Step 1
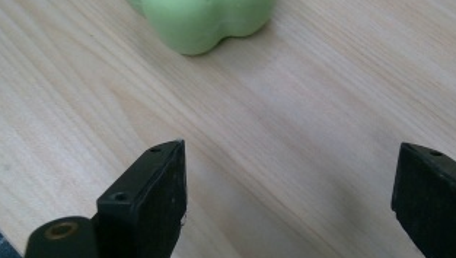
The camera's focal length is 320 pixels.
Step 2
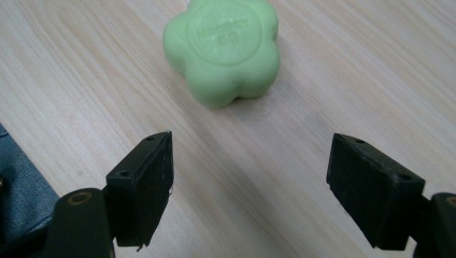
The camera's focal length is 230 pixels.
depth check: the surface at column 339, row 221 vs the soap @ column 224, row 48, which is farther surface at column 339, row 221
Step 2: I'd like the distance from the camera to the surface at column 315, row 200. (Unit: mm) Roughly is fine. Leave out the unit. 138
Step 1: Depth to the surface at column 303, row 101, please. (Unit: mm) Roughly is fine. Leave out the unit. 130
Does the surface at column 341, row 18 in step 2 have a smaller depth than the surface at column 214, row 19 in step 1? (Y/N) N.
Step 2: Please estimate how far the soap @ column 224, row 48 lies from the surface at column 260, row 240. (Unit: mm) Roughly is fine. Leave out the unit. 106
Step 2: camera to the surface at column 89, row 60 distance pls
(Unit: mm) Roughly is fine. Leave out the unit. 148
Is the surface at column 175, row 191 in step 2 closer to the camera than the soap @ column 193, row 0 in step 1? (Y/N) N.
